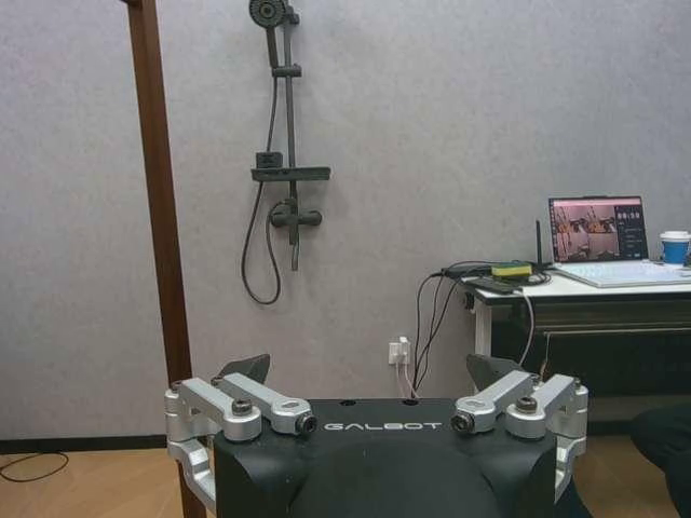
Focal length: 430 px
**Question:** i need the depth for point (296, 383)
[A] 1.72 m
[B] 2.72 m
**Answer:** A

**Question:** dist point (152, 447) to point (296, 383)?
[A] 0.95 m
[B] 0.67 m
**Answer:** B

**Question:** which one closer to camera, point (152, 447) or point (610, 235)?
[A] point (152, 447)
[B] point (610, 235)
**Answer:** B

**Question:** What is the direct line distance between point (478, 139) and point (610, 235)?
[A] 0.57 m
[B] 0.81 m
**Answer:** A

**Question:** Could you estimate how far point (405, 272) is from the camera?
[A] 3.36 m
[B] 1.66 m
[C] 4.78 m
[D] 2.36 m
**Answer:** B

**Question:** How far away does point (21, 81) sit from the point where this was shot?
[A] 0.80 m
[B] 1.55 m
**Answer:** B

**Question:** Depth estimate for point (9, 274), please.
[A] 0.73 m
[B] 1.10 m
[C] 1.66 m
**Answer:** C

